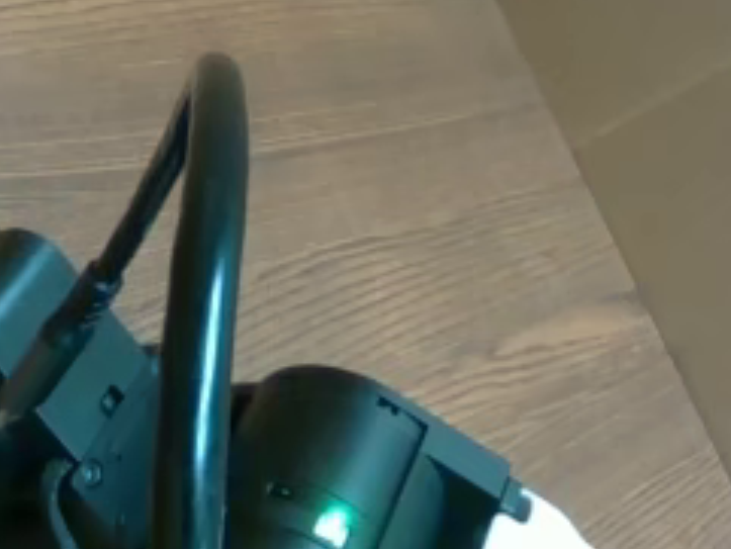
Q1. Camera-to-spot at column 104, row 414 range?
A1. 0.243 m.

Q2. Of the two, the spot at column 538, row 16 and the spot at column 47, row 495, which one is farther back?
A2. The spot at column 538, row 16.

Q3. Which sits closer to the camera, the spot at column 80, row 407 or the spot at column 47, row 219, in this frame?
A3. The spot at column 80, row 407.

